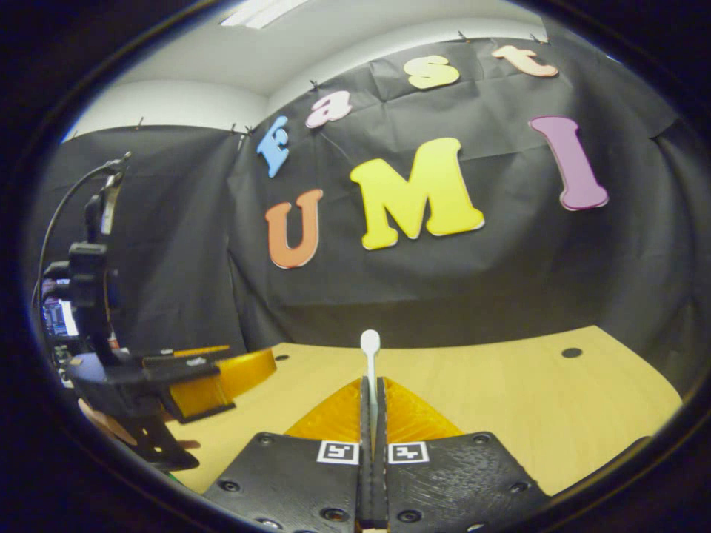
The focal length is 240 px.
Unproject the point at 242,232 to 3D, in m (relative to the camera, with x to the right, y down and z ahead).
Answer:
(-0.596, -0.202, 1.138)

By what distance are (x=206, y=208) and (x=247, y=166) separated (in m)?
0.363

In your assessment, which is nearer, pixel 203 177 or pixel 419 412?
pixel 419 412

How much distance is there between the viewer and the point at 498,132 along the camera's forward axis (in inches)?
18.42

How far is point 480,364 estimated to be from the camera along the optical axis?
0.438m

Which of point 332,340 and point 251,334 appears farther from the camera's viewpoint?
point 251,334

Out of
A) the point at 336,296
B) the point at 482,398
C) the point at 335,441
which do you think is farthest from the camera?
the point at 336,296

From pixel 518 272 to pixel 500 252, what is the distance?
0.240ft

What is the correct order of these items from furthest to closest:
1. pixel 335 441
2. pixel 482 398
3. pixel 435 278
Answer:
pixel 435 278, pixel 482 398, pixel 335 441

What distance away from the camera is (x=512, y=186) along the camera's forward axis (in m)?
0.460

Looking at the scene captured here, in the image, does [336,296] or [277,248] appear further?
[277,248]

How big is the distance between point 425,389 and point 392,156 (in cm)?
72.2

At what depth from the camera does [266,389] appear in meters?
0.502

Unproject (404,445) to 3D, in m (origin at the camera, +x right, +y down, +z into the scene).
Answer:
(0.016, 0.074, 0.062)

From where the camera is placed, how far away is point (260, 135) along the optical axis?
1138 millimetres

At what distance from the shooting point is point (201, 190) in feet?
3.611

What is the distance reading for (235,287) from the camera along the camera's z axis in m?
1.140

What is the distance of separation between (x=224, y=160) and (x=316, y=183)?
0.927 meters

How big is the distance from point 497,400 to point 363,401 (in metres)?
0.342

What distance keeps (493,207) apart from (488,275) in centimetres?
19.1

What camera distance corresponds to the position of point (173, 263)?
898 mm

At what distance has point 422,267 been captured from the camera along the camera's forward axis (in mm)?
600

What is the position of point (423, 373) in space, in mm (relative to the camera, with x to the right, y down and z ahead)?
(149, 276, 473)
